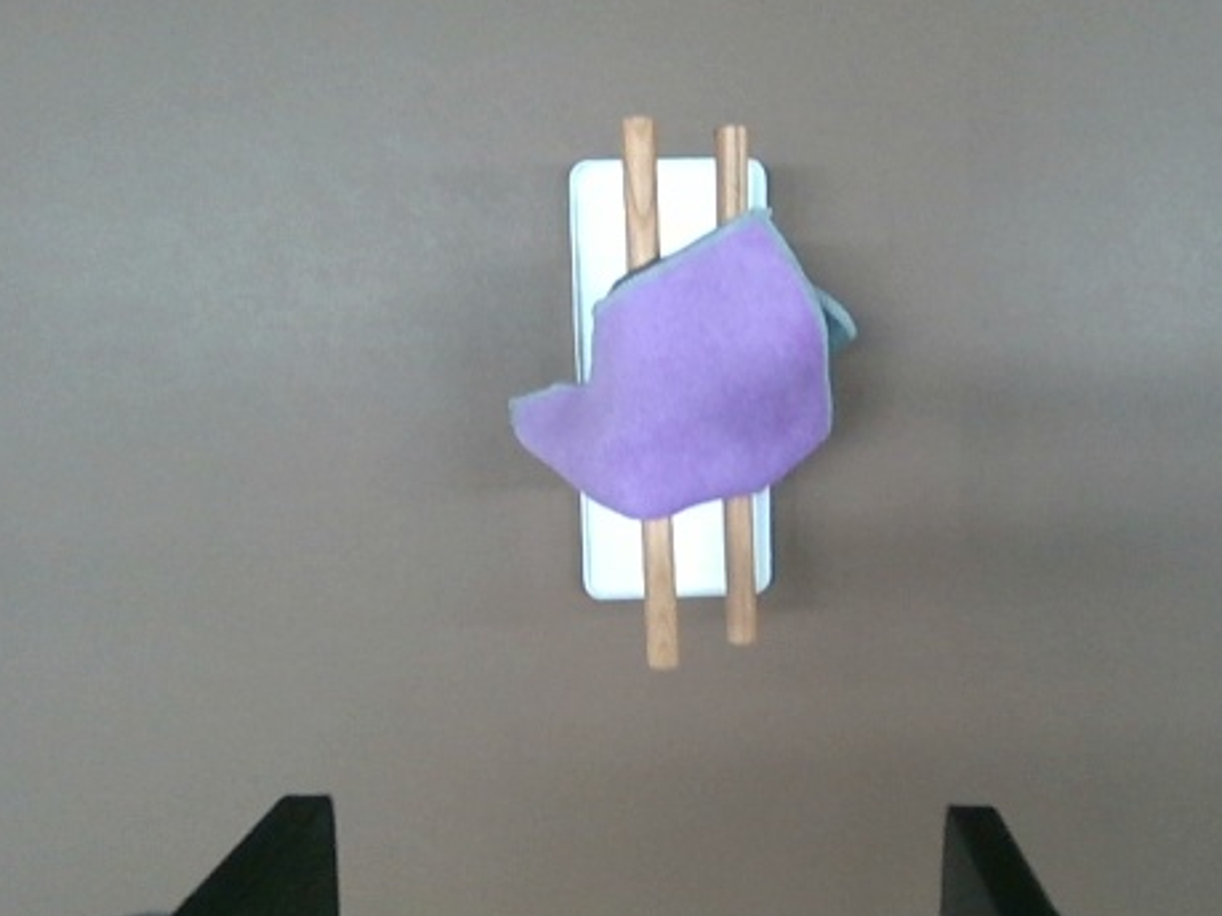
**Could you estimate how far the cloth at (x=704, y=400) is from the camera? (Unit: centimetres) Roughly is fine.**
44 cm

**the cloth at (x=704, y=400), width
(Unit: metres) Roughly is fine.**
0.14 m

